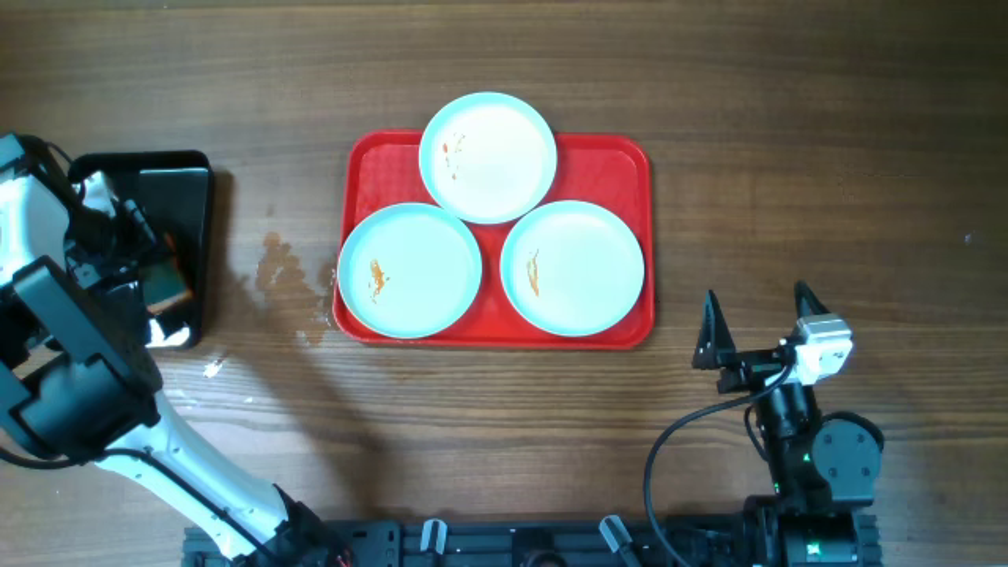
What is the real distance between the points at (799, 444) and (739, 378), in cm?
8.4
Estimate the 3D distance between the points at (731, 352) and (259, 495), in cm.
46.1
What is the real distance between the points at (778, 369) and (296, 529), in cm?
47.9
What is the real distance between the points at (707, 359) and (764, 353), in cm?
5.2
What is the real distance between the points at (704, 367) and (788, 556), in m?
0.182
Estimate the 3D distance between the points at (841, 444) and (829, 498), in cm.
4.5
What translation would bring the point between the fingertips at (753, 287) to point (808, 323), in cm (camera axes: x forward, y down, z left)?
0.4, 3.8, -5.9
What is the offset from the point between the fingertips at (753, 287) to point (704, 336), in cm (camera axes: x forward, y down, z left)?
-0.9, 5.0, 5.3
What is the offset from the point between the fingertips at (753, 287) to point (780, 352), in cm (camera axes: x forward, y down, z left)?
-6.0, 6.1, -0.5
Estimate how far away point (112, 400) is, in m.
0.515
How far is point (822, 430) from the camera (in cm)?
59.3
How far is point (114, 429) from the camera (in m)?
0.548
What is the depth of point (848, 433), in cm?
59.2
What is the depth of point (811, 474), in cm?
60.7
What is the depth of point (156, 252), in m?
0.837
